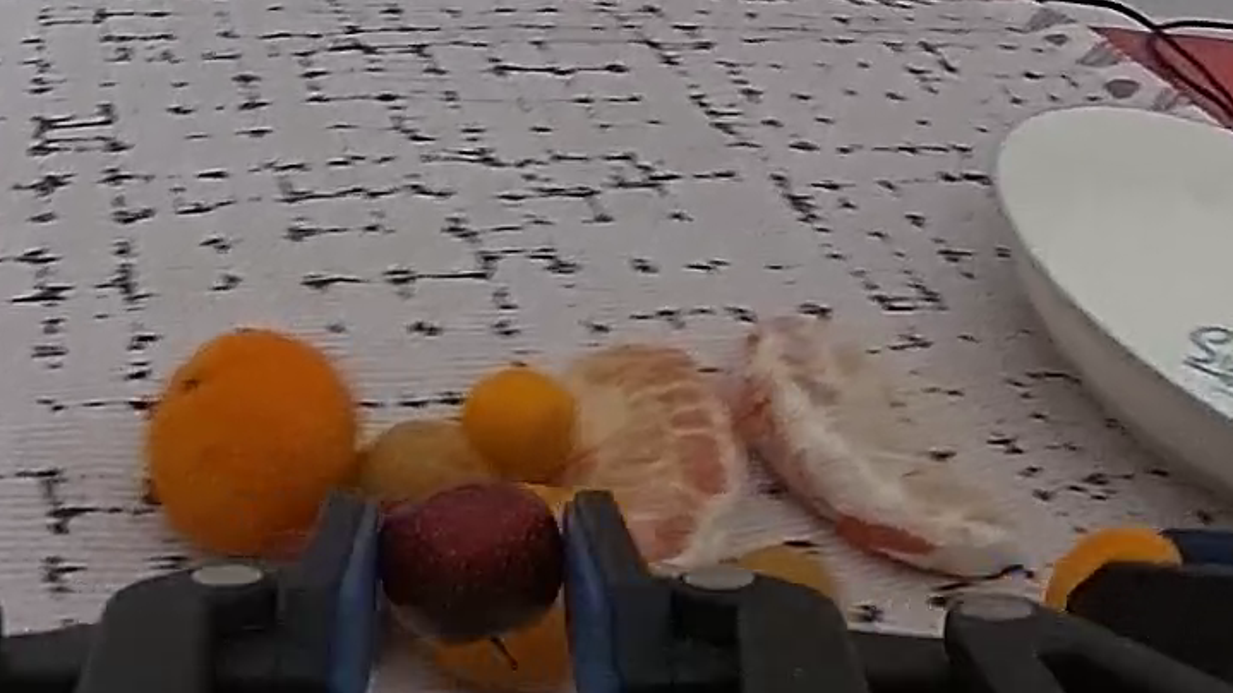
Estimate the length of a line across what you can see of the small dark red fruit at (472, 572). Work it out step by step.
Actual span ≈ 1.7 cm
Edges: (472, 484), (472, 638)
Apparent span = 638 - 484 = 154 px
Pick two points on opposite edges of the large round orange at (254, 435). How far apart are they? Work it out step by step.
Actual span ≈ 4.3 cm
Edges: (184, 535), (316, 349)
Apparent span = √((316 - 184)² + (535 - 349)²) = 228 px
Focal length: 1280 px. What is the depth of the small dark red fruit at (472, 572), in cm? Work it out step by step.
Depth = focal length · actual span / apparent span = 1280 · 1.7 / 154 = 14.1 cm
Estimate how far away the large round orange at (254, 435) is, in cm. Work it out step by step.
Depth = focal length · actual span / apparent span = 1280 · 4.3 / 228 = 24.1 cm
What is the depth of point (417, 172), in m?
0.366
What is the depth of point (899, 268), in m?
0.361
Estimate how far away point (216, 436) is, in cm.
22.3
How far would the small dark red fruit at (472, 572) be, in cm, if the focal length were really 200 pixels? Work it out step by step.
Depth = focal length · actual span / apparent span = 200 · 1.7 / 154 = 2.2 cm
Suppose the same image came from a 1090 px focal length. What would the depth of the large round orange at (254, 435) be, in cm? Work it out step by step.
Depth = focal length · actual span / apparent span = 1090 · 4.3 / 228 = 20.6 cm
